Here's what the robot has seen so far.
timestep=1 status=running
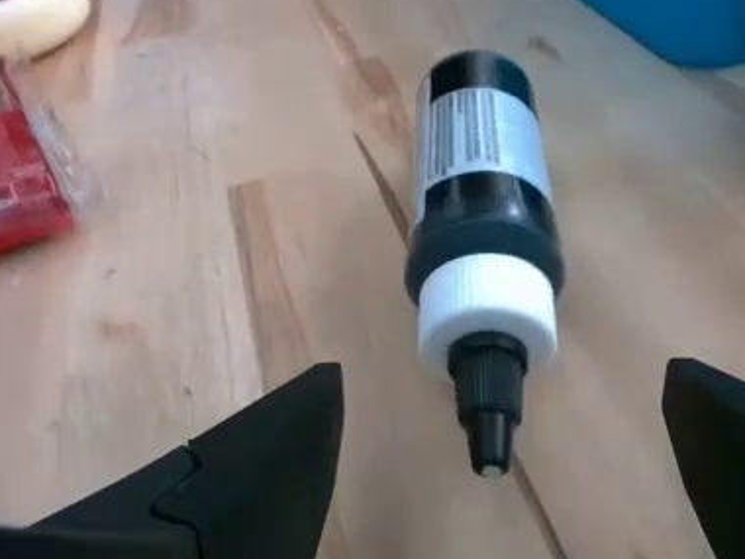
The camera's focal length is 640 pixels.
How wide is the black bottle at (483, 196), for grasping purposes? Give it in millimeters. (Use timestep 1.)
32 mm
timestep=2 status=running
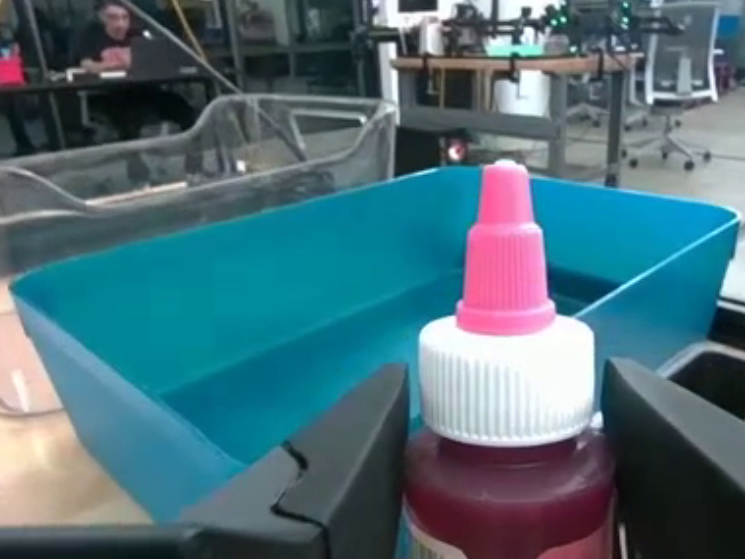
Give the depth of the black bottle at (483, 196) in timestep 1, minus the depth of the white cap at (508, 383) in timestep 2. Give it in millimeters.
42 mm
